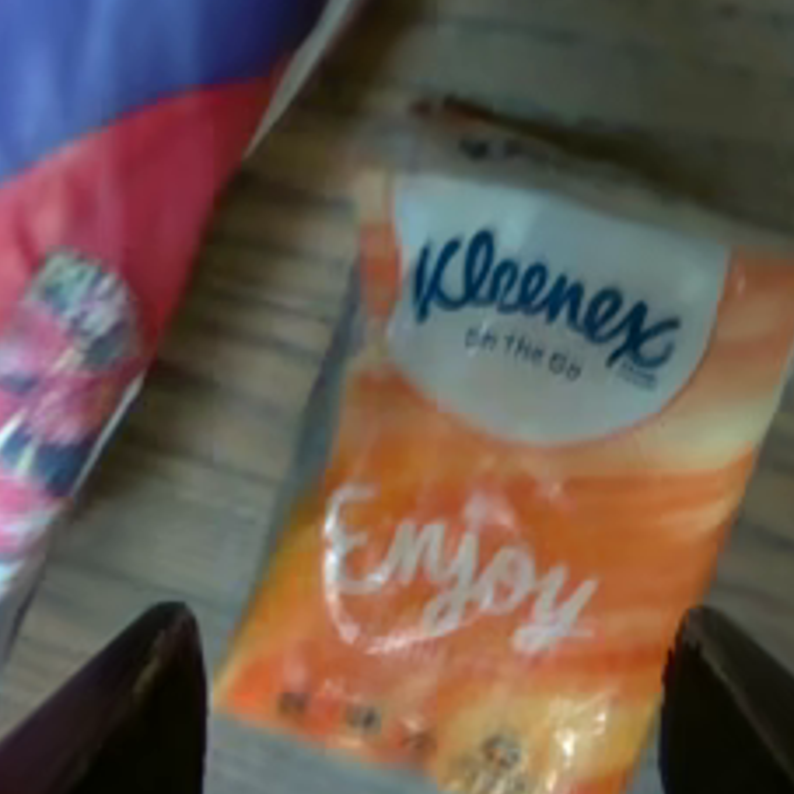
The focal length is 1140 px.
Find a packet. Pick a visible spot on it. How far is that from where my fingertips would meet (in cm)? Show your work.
Where the fingertips would meet: at (425, 671), depth ≈ 9.5 cm
Packet: at (571, 327), depth ≈ 11.6 cm
Forward = object depth − fingertip depth = 11.6 − 9.5 = 2.1 cm
Right of the fingertips ≈ 1.5 cm
Down from the fingertips ≈ -2.7 cm
Straight-line distance = √(forward² + right² + down²) = √(2.1² + 1.5² + (-2.7)²) = 3.7 cm
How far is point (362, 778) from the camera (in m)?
0.168
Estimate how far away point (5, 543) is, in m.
0.113
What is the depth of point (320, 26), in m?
0.105
